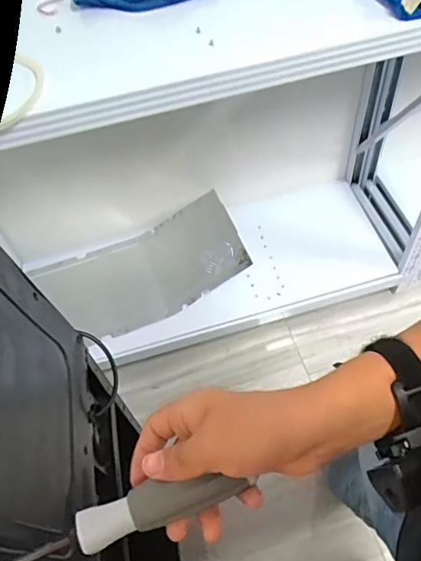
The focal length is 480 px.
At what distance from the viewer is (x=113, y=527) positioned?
30.2cm

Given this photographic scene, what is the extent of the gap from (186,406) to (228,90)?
583mm

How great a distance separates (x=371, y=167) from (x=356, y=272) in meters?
0.38

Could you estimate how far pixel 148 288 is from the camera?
54.76 inches

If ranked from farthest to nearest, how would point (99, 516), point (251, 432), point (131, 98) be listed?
point (131, 98)
point (99, 516)
point (251, 432)

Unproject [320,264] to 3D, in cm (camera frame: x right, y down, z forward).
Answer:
(33.4, -4.9, 145.5)

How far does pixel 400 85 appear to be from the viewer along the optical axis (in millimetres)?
1006

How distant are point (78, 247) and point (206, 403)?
127.1 cm

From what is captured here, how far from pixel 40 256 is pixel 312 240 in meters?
0.82

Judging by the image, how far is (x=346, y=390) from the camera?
292 millimetres

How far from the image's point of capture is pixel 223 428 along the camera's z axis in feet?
0.91

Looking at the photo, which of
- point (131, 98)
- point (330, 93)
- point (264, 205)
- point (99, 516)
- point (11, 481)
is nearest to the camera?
point (99, 516)

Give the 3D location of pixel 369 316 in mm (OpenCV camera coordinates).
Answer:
(483, 109, 1448)

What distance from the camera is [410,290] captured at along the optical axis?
4.818 ft

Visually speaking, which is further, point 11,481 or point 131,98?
point 131,98

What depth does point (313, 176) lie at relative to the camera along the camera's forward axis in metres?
1.56

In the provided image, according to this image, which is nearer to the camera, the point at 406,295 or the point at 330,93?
the point at 330,93

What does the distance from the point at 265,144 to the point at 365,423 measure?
45.02 inches

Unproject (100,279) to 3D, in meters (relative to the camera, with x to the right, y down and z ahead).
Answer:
(-0.306, -0.003, 1.377)

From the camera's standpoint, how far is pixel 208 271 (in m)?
1.39

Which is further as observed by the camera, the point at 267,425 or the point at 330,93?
the point at 330,93

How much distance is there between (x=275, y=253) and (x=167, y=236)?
0.34m

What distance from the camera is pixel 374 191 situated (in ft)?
5.15
